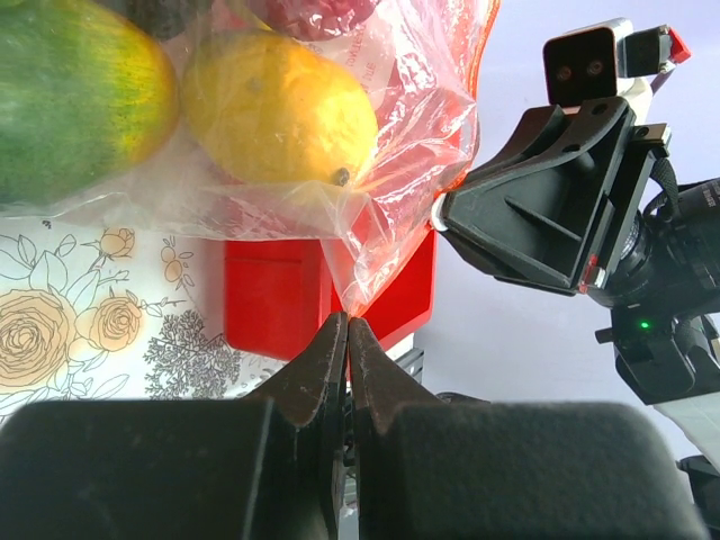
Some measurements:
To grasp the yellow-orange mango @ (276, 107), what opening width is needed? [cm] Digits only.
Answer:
6.3
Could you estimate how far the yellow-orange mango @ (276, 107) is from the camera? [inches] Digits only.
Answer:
5.3
